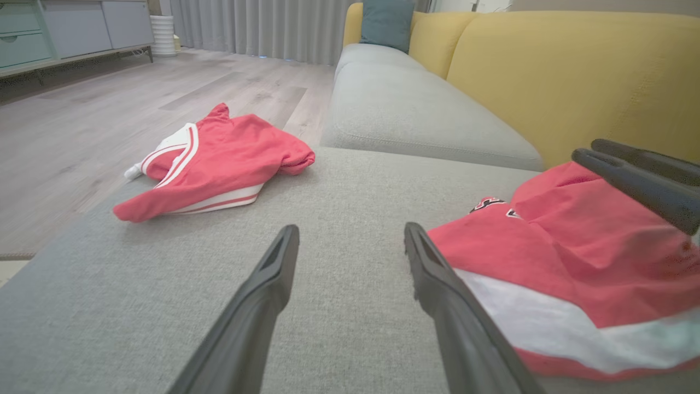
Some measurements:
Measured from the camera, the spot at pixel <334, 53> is 336 cm away.
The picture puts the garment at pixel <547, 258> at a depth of 18 cm.
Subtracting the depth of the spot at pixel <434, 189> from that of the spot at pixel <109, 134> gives 83 cm.
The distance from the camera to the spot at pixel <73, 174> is 92 cm.
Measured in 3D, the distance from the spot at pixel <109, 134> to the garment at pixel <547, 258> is 163 cm.
